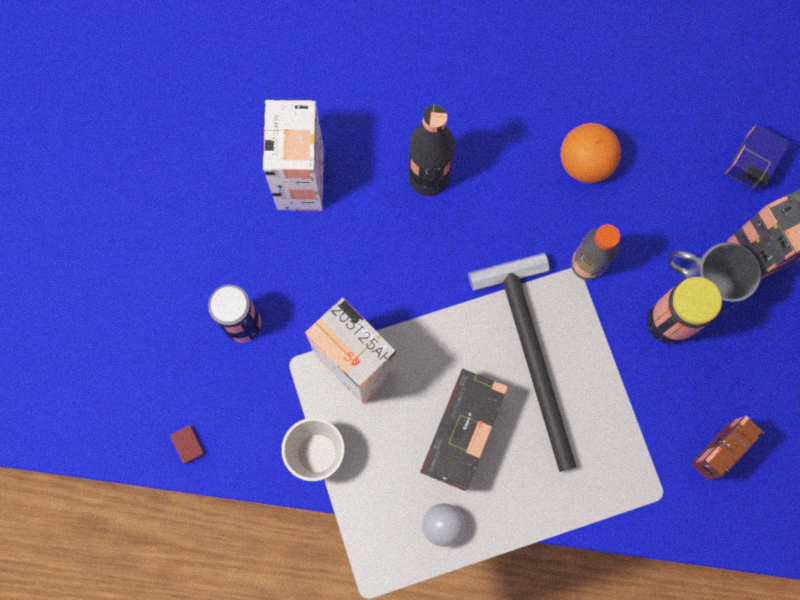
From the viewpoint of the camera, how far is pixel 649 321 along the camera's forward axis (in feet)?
4.89

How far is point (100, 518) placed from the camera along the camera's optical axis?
6.671 feet

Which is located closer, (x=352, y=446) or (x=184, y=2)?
(x=352, y=446)

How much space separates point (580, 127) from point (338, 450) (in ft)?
1.84

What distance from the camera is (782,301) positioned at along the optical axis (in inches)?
59.81

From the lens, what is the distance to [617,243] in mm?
1412

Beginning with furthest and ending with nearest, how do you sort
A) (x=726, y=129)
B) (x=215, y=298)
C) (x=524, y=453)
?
(x=726, y=129), (x=524, y=453), (x=215, y=298)

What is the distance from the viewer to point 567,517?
145.1 centimetres

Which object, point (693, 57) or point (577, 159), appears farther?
point (693, 57)

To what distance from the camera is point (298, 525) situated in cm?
203.3

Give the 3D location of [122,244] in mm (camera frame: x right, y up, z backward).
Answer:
(-395, 79, -1531)

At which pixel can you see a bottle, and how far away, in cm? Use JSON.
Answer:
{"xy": [596, 252], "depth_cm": 140.9}

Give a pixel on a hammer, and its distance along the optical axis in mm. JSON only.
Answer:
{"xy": [530, 344], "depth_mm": 1476}

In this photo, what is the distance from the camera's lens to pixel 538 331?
1506 mm

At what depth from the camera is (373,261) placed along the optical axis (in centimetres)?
152.8

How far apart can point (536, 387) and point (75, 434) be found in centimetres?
63.4

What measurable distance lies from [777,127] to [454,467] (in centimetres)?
69.8

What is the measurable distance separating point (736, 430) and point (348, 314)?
0.53m

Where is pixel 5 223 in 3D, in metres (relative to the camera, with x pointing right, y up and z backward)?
(-0.564, 0.109, -1.536)
